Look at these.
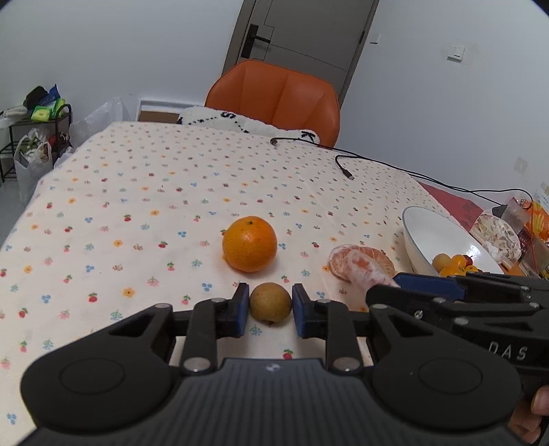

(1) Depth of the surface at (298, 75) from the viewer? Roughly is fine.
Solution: 843 millimetres
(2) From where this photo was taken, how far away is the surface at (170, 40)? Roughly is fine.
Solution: 1142 millimetres
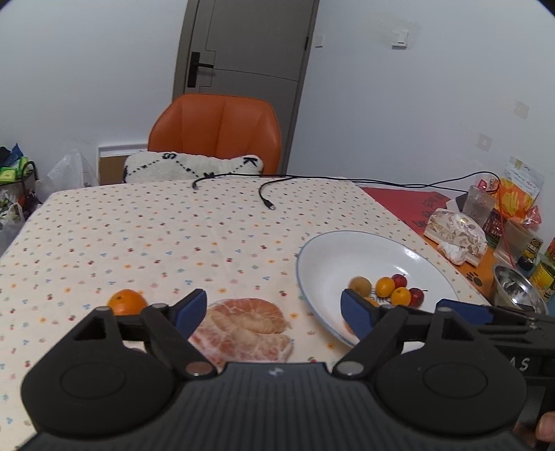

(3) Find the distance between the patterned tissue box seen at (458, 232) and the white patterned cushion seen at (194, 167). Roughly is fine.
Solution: 759 millimetres
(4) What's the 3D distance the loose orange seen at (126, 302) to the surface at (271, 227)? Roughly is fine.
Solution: 251 millimetres
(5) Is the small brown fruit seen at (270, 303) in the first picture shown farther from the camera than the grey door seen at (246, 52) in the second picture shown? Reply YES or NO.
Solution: NO
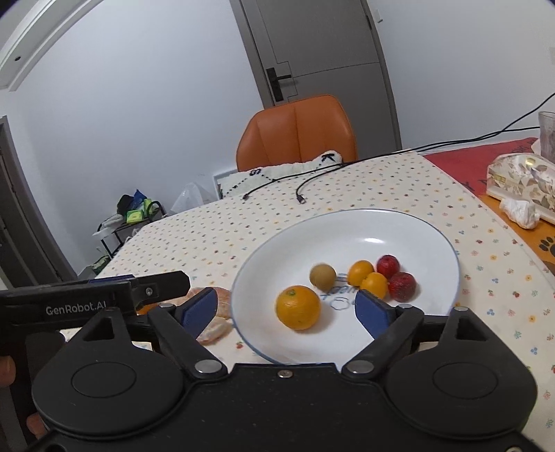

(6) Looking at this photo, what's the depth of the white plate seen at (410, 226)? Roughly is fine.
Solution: 250 millimetres
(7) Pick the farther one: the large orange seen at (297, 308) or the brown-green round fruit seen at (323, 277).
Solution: the brown-green round fruit
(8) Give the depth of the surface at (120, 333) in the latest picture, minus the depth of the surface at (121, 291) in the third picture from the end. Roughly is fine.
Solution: -80 millimetres
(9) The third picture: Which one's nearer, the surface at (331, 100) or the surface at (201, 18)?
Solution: the surface at (331, 100)
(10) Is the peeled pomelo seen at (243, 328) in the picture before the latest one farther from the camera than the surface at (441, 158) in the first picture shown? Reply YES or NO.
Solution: NO
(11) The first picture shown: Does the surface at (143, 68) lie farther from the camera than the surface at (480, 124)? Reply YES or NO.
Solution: YES
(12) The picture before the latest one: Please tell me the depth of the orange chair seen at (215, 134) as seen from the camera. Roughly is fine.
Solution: 886 millimetres
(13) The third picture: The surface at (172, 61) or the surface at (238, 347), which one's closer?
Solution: the surface at (238, 347)
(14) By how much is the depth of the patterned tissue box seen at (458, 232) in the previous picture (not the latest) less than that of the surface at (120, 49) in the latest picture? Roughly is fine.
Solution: 885 millimetres
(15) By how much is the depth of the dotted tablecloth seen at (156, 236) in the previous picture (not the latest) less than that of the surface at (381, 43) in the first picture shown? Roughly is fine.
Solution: 915 millimetres
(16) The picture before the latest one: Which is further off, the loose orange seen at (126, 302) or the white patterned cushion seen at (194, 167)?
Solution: the white patterned cushion
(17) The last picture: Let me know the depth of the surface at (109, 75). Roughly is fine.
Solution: 1389 millimetres
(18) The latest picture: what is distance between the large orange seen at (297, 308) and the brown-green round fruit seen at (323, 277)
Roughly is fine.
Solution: 49 millimetres
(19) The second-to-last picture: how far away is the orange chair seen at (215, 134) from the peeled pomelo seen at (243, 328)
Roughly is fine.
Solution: 828 millimetres
